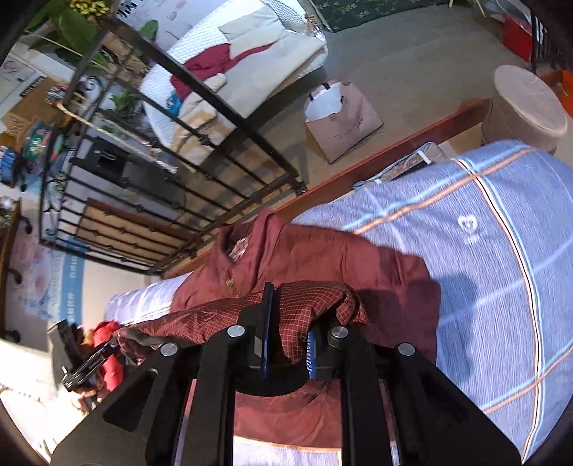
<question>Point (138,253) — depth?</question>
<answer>Somewhere near 110.1 centimetres.</answer>
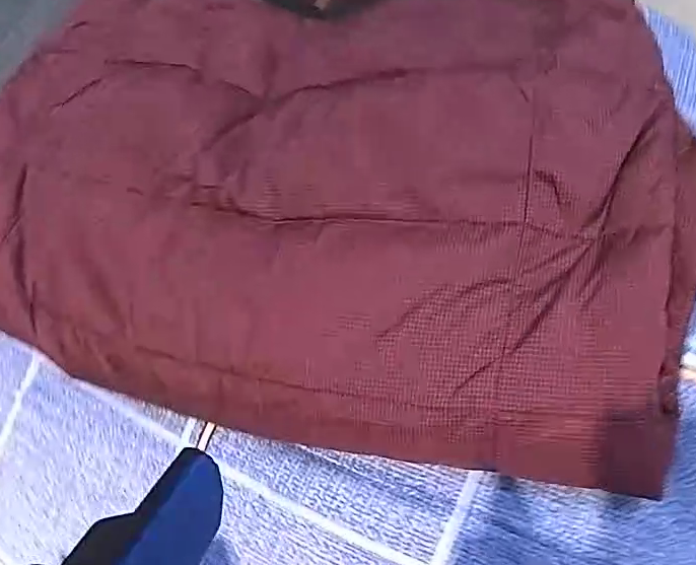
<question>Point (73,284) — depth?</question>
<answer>Somewhere near 33.1 centimetres.</answer>
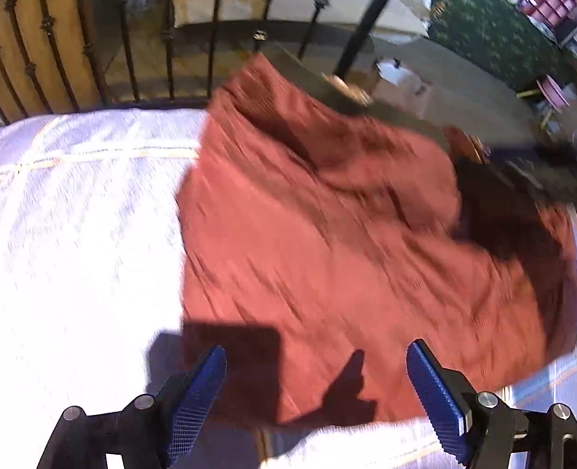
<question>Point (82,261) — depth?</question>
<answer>Somewhere near 20.3 centimetres.</answer>
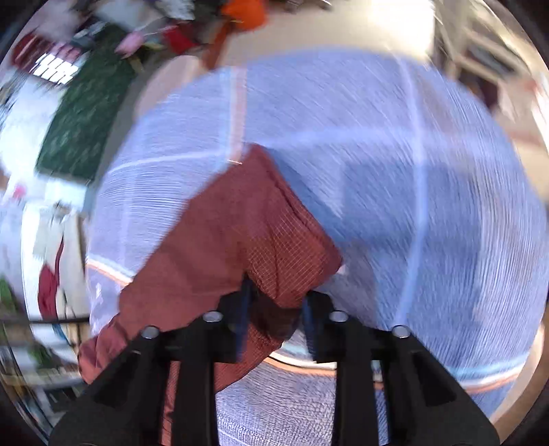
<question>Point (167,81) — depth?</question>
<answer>Somewhere near 48.8 centimetres.</answer>
